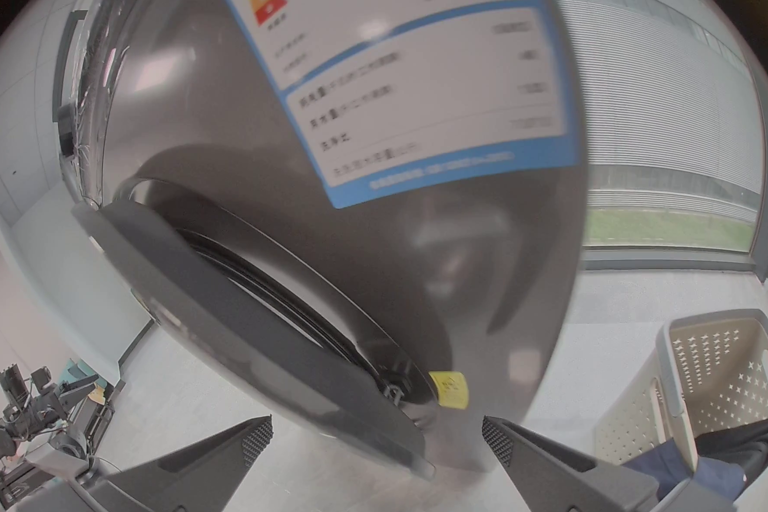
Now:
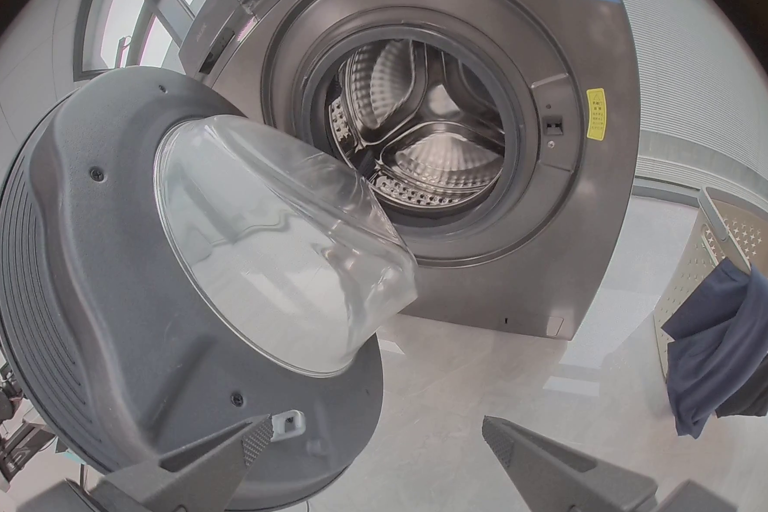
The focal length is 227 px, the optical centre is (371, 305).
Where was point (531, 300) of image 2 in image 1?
[435, 455]
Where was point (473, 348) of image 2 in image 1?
[395, 472]
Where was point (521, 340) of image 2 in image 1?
[442, 467]
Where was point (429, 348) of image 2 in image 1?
[353, 468]
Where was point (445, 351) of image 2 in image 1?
[368, 473]
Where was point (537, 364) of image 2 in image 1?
[456, 493]
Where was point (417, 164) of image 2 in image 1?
hidden
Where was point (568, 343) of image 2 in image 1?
[492, 471]
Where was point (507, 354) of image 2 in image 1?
[426, 482]
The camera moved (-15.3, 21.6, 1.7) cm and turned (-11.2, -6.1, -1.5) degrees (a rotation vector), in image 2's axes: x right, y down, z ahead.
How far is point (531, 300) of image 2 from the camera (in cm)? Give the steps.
In image 1: (435, 455)
Lens distortion: too large to triangulate
Estimated depth: about 37.8 cm
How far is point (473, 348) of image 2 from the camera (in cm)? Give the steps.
In image 1: (395, 472)
Lens distortion: too large to triangulate
Estimated depth: about 54.0 cm
